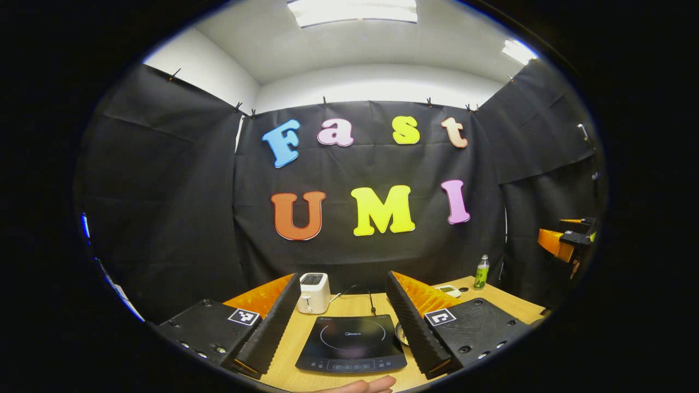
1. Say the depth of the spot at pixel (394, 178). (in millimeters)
972 millimeters
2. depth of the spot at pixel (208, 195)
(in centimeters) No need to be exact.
75 centimeters
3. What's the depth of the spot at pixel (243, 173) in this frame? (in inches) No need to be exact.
38 inches
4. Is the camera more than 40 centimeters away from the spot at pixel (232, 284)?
yes
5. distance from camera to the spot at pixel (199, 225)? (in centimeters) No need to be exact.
65 centimeters
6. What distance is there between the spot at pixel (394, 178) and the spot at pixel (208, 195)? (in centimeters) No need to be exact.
108 centimeters
